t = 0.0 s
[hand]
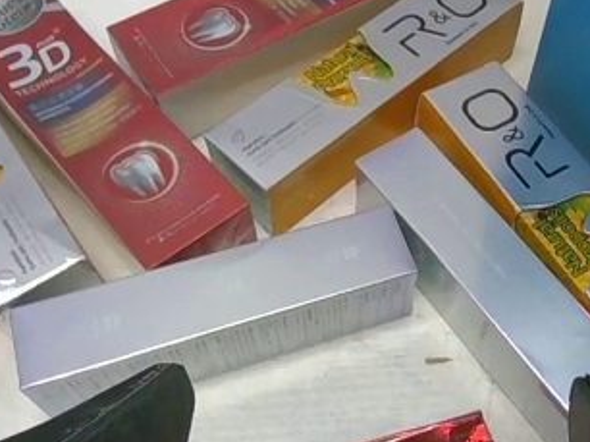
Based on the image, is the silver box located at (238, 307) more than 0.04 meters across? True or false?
true
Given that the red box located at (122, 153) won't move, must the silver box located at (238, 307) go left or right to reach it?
left
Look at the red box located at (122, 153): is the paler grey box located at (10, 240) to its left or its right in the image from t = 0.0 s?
left
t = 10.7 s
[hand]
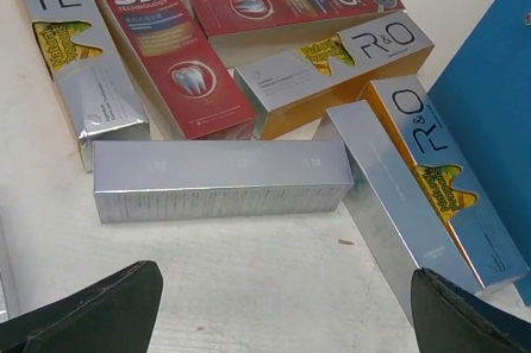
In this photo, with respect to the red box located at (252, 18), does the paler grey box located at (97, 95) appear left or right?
left
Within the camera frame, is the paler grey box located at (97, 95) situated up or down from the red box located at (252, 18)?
down
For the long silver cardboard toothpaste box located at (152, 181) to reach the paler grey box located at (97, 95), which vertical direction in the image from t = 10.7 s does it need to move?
up
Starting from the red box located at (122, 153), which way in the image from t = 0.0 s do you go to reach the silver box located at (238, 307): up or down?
down
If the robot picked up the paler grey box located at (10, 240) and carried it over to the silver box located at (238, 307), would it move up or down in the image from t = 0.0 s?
down
